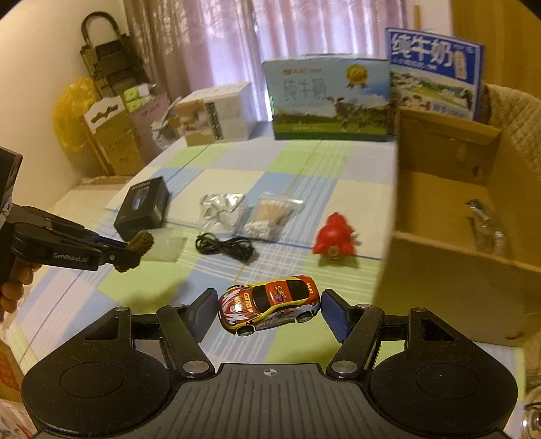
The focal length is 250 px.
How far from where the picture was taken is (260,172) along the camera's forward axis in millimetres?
498

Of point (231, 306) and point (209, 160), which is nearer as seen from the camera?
point (231, 306)

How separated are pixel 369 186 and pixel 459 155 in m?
0.192

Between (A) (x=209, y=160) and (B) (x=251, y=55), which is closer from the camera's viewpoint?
(A) (x=209, y=160)

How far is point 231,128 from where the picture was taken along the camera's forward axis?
0.601 metres

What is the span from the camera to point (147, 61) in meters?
1.473

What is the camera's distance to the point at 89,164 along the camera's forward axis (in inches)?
52.93

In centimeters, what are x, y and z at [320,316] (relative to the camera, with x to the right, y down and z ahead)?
(5.5, 9.0, 26.2)

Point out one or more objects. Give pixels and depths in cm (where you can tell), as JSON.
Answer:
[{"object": "cardboard box", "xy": [456, 270], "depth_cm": 15.0}, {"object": "black cable", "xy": [225, 245]}, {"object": "black box", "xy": [144, 209], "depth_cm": 39.3}, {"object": "red toy", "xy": [335, 241], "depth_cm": 29.3}, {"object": "clear packet", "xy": [221, 211]}]

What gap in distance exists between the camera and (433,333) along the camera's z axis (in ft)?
0.236

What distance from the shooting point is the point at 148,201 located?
1.345 ft

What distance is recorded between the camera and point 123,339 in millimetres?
63

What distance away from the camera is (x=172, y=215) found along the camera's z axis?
1.448ft

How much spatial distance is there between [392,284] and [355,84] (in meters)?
0.446

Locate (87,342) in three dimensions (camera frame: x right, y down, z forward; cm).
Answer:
(-5.6, 3.3, 5.7)

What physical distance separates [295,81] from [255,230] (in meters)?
0.354

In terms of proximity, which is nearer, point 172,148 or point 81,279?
point 81,279

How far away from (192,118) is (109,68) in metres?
1.504
